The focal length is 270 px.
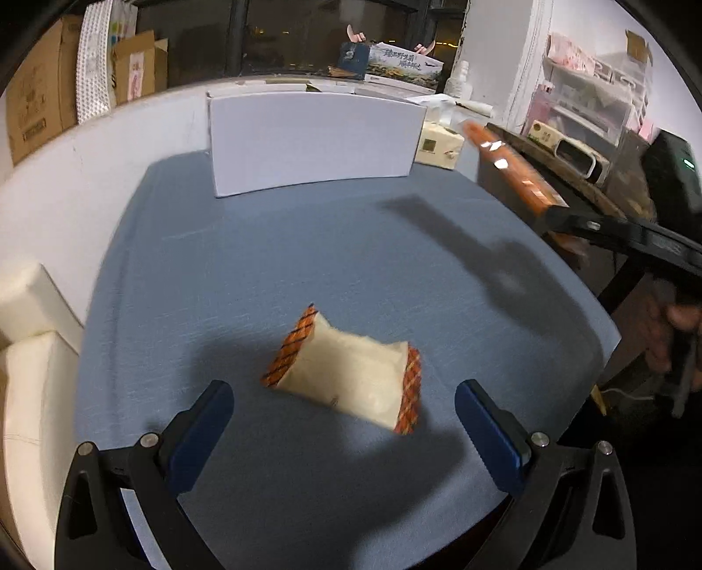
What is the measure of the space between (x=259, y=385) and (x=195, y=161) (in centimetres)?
40.5

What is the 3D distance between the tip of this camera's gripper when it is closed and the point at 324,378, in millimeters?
15

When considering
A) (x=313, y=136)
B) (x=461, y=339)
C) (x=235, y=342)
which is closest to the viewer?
(x=235, y=342)

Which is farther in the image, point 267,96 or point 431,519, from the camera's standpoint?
point 267,96

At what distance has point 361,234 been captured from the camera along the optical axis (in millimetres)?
251

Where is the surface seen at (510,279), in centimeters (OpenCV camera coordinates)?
(17.2, -2.5, 24.5)

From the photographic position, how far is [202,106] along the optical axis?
332 millimetres

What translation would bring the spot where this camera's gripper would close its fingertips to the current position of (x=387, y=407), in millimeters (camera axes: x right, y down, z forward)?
(22, 19, 2)

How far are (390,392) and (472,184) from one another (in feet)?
1.457

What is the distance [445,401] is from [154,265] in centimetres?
24.8

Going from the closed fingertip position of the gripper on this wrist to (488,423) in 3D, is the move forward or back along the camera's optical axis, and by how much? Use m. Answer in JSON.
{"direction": "back", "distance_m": 0.055}

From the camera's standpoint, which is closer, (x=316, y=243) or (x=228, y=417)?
(x=228, y=417)

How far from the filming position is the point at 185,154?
1.235ft

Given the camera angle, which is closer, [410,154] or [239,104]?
[239,104]

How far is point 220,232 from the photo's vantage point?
227 mm

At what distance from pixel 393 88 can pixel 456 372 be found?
92.3 centimetres

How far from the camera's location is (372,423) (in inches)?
5.39

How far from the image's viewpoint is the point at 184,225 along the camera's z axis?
22.9 cm

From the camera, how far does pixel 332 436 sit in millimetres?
129

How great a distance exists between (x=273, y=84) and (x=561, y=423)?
1.945 ft

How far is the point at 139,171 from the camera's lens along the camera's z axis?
35.7 cm

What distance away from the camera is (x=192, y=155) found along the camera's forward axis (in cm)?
36.9

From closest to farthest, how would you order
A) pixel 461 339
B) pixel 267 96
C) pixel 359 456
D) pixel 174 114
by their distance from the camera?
pixel 359 456
pixel 461 339
pixel 267 96
pixel 174 114

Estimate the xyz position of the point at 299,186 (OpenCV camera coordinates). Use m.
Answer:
(-0.057, -0.144, 0.306)

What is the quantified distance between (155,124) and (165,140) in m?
0.041

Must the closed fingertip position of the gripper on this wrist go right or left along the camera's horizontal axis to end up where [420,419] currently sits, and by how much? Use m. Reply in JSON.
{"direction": "right", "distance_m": 0.043}

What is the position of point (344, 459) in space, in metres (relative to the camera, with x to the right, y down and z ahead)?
(-0.001, 0.080, 0.122)
